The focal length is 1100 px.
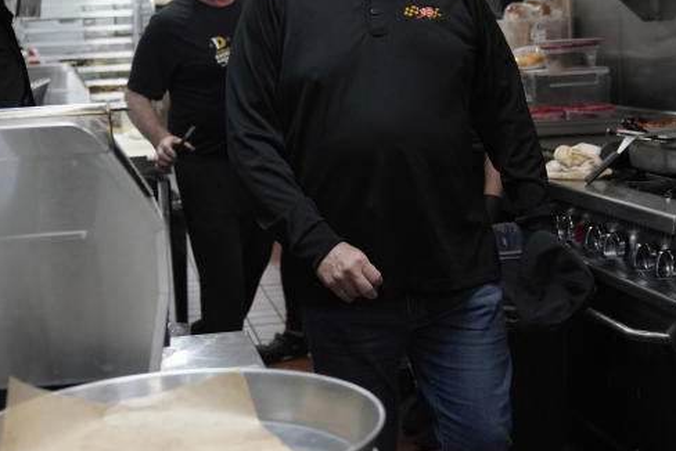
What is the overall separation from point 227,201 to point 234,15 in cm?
70

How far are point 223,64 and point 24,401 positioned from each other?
9.89 feet

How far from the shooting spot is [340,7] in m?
2.34

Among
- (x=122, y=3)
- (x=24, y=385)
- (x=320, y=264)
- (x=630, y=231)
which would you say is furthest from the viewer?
(x=122, y=3)

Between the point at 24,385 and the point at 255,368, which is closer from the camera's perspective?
the point at 24,385

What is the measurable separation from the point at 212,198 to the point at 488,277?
1940 millimetres

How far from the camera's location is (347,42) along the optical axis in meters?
2.31

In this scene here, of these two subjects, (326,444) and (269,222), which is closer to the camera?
(326,444)

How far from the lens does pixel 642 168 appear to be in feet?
11.6

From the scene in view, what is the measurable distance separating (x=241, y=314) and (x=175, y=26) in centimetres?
114

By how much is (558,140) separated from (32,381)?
3.23m

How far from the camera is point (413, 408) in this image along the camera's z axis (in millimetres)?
4070

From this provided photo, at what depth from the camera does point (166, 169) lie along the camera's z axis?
158 inches

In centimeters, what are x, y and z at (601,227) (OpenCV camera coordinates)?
(76, 0, 332)

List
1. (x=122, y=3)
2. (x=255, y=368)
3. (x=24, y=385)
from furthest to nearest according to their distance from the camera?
1. (x=122, y=3)
2. (x=255, y=368)
3. (x=24, y=385)

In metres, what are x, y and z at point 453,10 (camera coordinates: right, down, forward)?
(0.24, -0.46, 2.39)

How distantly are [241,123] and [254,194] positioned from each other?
156 millimetres

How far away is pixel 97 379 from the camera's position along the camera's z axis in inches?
51.9

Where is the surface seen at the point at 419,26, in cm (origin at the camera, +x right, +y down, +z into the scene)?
(17, -42, 233)

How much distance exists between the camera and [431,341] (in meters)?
2.41

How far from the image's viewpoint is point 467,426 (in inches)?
93.2

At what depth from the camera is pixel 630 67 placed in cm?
484

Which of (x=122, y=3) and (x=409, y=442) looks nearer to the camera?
(x=409, y=442)
